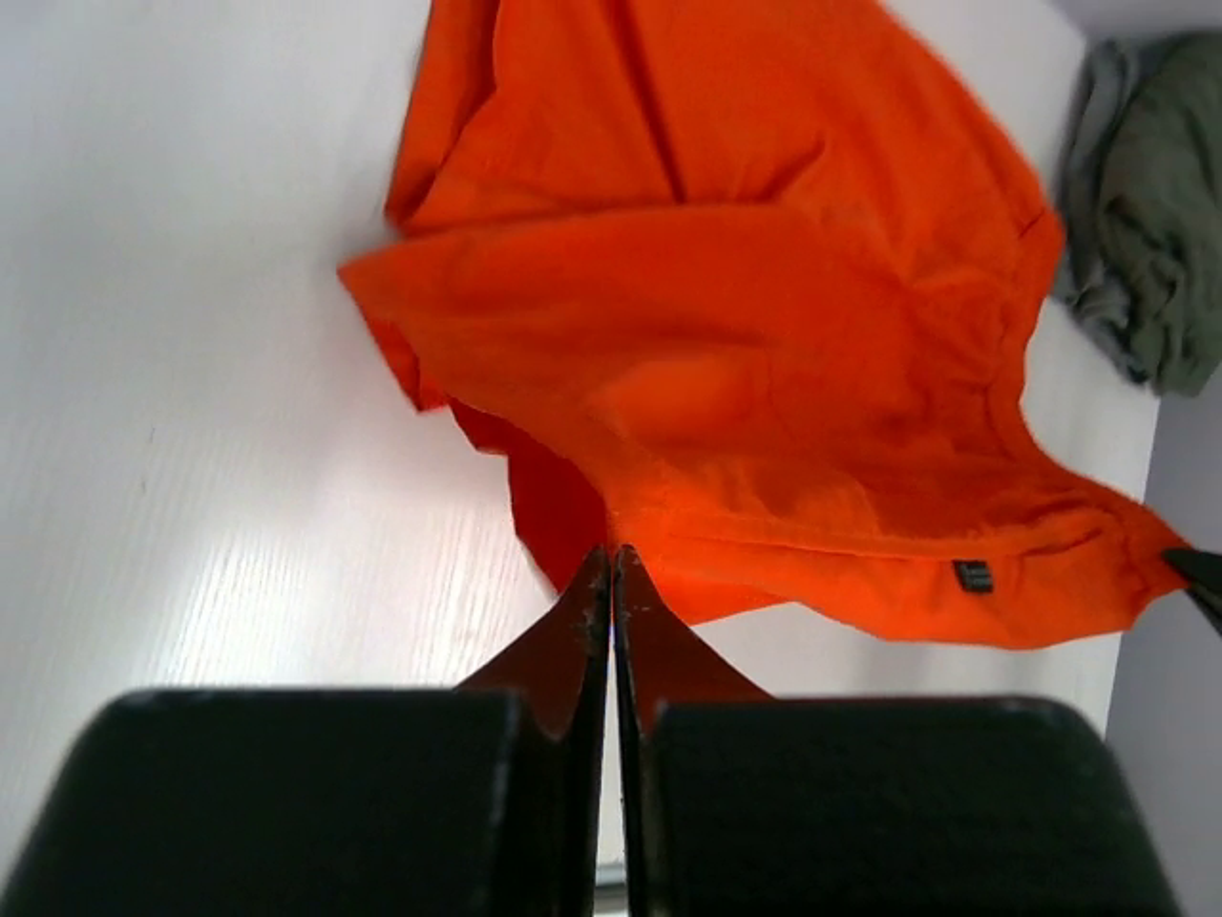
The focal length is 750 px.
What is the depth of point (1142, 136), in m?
0.602
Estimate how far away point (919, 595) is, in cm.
41.9
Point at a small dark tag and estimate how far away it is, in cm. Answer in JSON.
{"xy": [974, 574], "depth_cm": 42.8}
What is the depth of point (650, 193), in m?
0.427
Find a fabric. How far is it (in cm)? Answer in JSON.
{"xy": [1138, 277], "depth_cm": 61.0}
